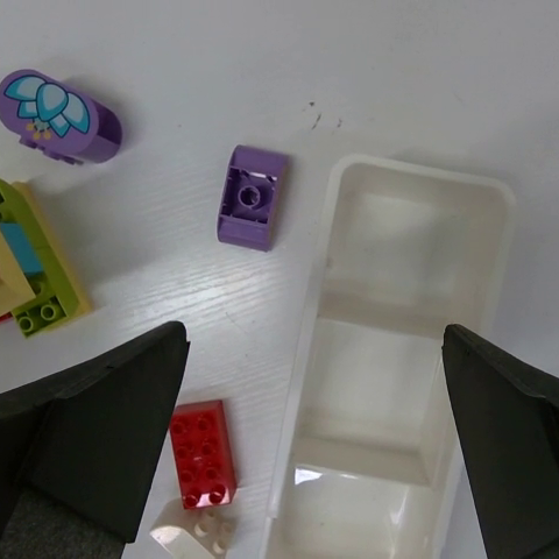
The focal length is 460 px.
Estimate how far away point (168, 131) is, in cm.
29.5
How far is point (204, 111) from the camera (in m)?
0.294
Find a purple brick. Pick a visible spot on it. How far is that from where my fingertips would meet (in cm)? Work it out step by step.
Where the fingertips would meet: at (312, 335), depth ≈ 14.9 cm
Purple brick: at (256, 171), depth ≈ 27.5 cm
Ahead = object depth - fingertip depth = 27.5 - 14.9 = 12.6 cm
Right of the fingertips ≈ -3.8 cm
Down from the fingertips ≈ -8.2 cm
Straight-line distance = sqrt(ahead^2 + right^2 + down^2) = sqrt(12.6^2 + (-3.8)^2 + (-8.2)^2) = 15.5 cm
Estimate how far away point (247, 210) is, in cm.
28.4
